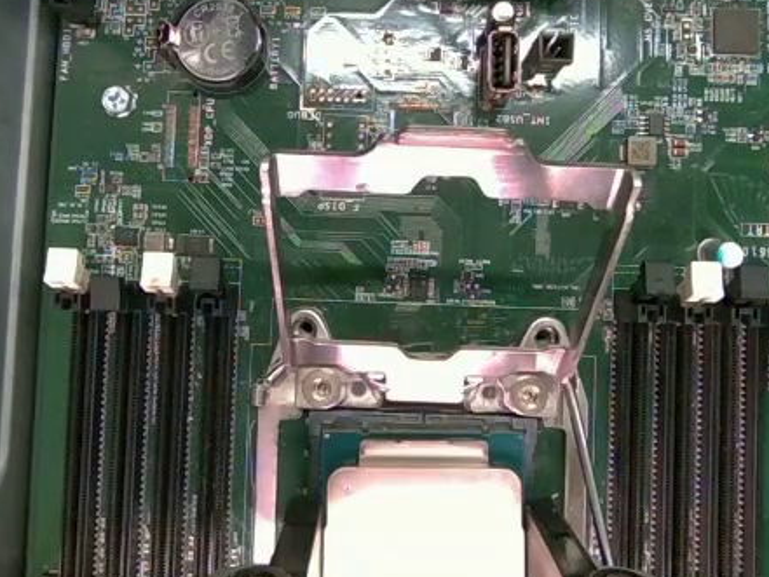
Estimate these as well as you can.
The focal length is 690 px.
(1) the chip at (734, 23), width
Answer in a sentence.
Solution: I'd estimate 1.1 cm.
